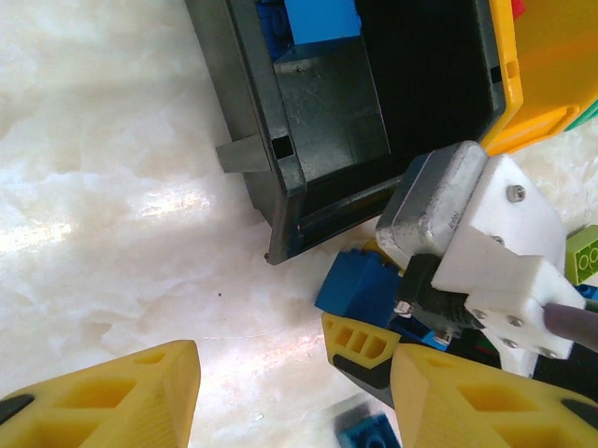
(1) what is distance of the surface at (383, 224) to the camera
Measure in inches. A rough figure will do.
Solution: I'd estimate 5 in.
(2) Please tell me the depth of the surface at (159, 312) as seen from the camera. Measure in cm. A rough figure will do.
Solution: It's 19 cm away.
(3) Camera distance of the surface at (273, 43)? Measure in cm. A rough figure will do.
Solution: Estimated at 19 cm.
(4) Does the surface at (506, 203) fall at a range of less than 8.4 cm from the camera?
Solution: No.
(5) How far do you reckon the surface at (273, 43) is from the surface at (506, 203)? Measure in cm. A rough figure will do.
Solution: Roughly 14 cm in a straight line.
